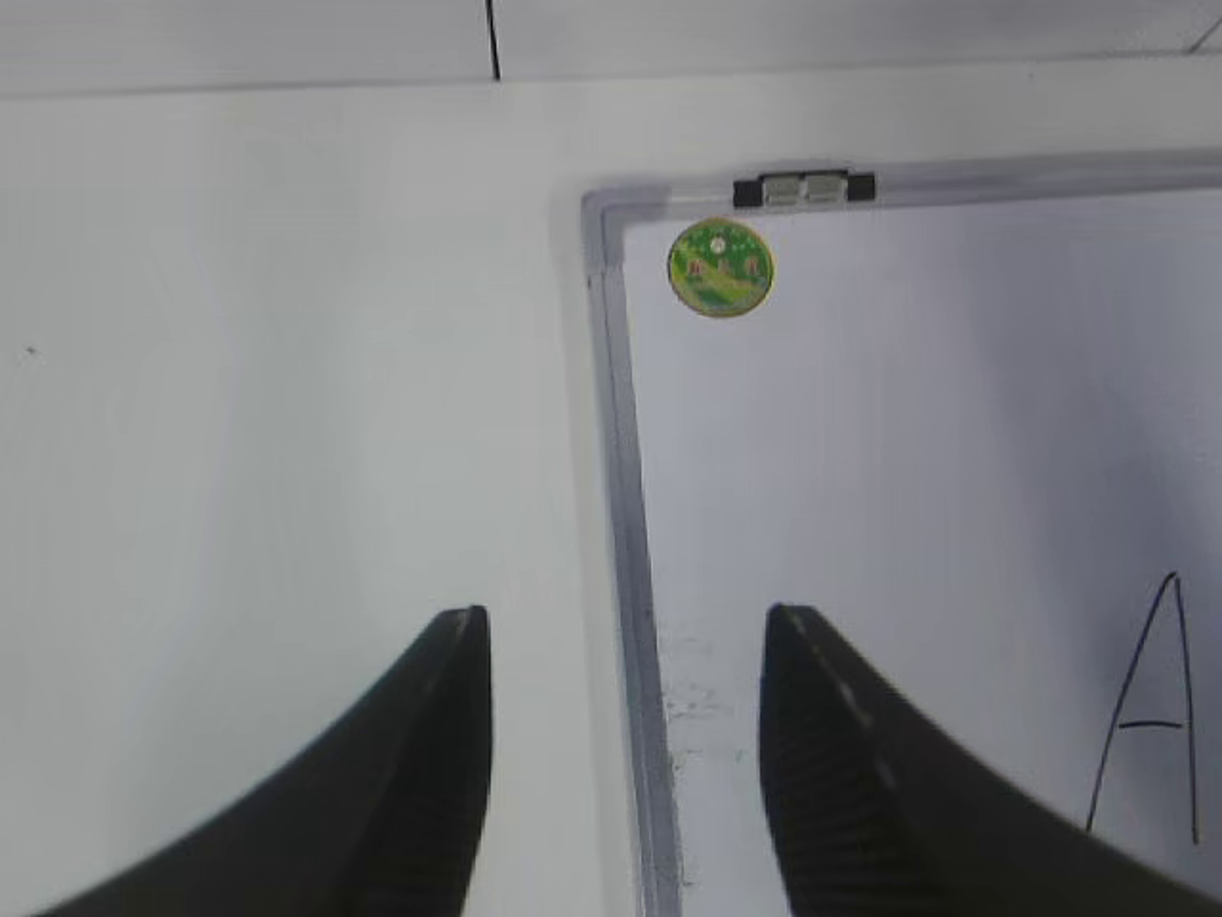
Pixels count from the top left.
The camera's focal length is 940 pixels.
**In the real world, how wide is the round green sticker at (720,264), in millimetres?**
54 mm

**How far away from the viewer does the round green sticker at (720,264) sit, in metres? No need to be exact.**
0.48 m

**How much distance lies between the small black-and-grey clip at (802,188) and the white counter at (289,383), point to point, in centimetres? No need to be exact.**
28 cm

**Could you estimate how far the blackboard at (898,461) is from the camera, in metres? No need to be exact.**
0.46 m

